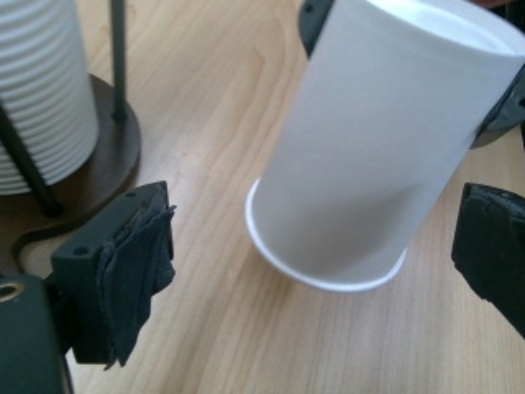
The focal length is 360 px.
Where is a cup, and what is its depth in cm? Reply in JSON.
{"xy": [415, 63], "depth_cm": 8.9}
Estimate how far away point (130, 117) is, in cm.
20.3
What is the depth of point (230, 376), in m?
0.16
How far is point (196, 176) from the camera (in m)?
0.21
